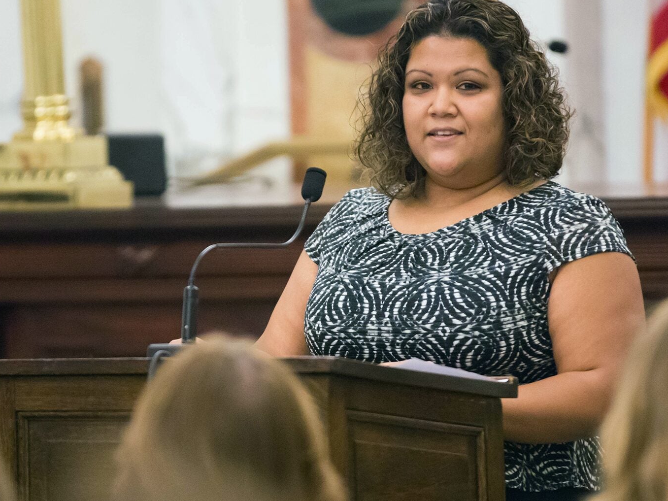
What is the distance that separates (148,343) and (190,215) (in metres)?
0.38

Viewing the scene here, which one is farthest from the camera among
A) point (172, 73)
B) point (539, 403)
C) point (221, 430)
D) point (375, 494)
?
point (172, 73)

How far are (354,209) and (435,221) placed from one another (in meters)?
0.32

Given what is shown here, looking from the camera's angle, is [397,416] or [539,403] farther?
[539,403]

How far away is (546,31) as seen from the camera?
41.3 feet

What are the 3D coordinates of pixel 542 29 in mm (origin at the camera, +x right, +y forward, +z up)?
(951, 12520, 1011)

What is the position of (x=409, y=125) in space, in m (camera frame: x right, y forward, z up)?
(0.14, 5.25, 0.24)

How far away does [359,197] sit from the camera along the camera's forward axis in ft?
18.3

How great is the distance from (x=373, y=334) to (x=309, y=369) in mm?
1332

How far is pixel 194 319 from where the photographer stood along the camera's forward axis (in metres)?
4.25

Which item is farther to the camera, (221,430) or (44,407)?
(44,407)

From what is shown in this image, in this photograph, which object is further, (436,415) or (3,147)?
(3,147)

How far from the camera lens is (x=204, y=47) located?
42.5ft

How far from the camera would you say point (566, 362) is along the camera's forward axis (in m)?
4.78

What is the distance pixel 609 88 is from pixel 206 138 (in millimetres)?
1908

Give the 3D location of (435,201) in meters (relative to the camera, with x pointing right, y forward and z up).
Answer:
(0.20, 5.34, 0.09)

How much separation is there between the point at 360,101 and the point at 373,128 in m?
0.17

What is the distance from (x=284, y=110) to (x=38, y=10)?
206 inches

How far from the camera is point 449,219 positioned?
5.20m

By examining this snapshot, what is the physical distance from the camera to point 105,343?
277 inches

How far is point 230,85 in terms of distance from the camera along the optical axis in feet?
42.3

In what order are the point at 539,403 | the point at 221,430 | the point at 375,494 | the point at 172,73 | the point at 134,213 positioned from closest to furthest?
the point at 221,430 → the point at 375,494 → the point at 539,403 → the point at 134,213 → the point at 172,73

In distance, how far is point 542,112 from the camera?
5173 mm
